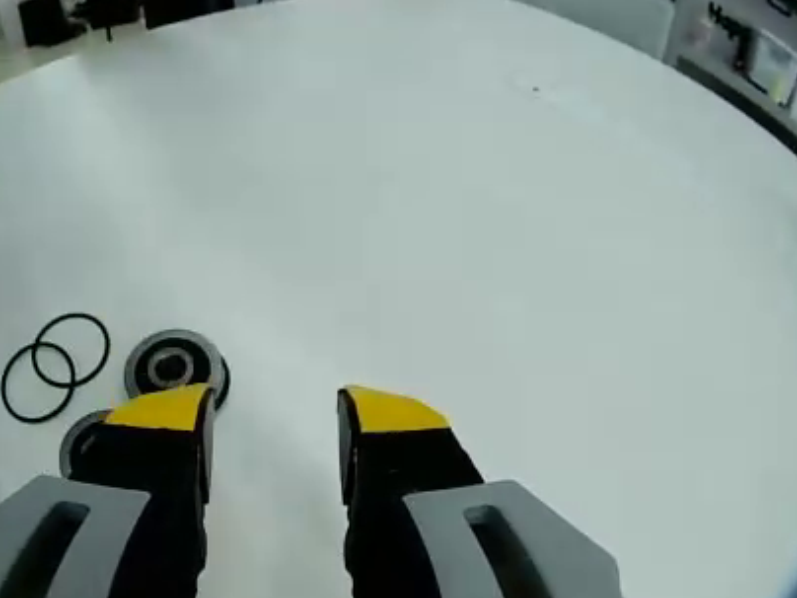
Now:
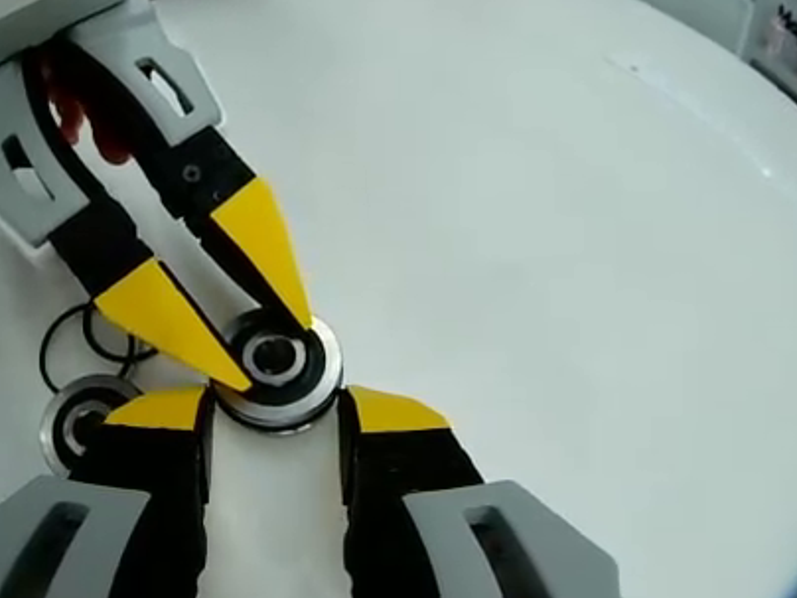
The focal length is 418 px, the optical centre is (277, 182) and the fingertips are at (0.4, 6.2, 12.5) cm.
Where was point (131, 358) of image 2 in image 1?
[75, 386]
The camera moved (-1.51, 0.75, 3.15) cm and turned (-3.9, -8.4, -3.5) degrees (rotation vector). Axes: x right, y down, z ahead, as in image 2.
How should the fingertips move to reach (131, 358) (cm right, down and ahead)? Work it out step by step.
Match in image 1: (75, 386)
Lens distortion: too large to triangulate
Depth by eye ≈ 13.9 cm
Right of the camera ≈ -5.4 cm
Down from the camera ≈ 6.6 cm
Offset = (right, down, depth) - fingertips = (-5.4, 6.6, 13.9) - (0.4, 6.2, 12.5) = (-5.8, 0.4, 1.4) cm
Would the fingertips close on that exact spot? no
